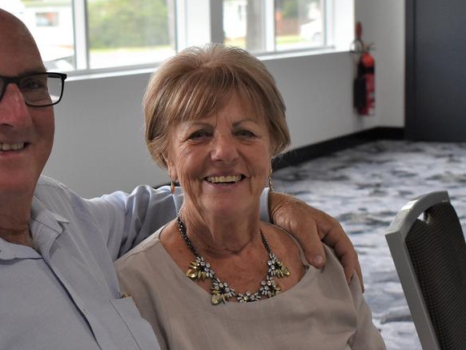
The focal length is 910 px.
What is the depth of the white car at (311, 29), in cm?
997.7
